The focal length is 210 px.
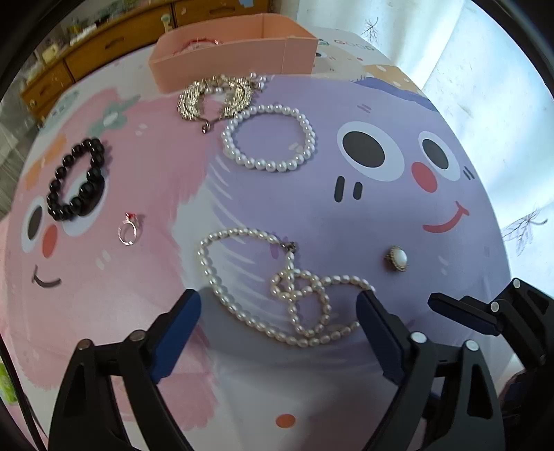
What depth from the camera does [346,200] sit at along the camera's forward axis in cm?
14.5

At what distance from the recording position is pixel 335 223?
139mm

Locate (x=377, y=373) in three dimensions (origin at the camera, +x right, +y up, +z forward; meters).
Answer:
(0.069, -0.093, 0.110)

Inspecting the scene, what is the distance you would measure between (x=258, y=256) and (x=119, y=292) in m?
0.102

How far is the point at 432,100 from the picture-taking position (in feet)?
0.687

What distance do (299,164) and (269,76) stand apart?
0.128 metres

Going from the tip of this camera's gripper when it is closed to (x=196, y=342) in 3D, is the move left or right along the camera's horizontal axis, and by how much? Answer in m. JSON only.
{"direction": "left", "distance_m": 0.048}

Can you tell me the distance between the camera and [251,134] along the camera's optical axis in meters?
0.157

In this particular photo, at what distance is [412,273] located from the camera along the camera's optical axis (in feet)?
0.433

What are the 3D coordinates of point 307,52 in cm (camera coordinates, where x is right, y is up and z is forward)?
(3.3, 19.4, 16.3)

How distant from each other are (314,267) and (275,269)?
0.025 metres

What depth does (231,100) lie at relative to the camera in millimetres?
166

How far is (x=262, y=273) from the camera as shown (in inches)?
4.96

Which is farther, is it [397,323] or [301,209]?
[301,209]

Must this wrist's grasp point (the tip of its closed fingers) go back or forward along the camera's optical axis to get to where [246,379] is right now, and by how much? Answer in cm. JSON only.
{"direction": "back", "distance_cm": 2.4}

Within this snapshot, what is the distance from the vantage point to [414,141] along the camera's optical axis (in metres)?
0.174

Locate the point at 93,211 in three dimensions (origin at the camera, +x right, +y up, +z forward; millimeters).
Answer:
(-154, 20, 130)

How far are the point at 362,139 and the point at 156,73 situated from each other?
21.3 centimetres

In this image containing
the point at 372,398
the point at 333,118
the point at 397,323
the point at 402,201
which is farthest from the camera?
the point at 333,118

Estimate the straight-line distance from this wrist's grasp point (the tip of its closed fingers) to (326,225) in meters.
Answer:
0.054

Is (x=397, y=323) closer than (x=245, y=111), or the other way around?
(x=397, y=323)

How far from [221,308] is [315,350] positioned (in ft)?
0.202

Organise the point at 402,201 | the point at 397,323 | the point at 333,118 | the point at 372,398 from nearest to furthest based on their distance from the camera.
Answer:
the point at 397,323, the point at 372,398, the point at 402,201, the point at 333,118

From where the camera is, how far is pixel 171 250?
126 mm

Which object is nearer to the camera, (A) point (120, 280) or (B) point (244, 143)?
(A) point (120, 280)

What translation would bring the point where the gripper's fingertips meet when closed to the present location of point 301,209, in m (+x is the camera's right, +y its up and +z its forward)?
(0.017, 0.052, 0.010)

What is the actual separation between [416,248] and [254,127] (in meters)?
0.161
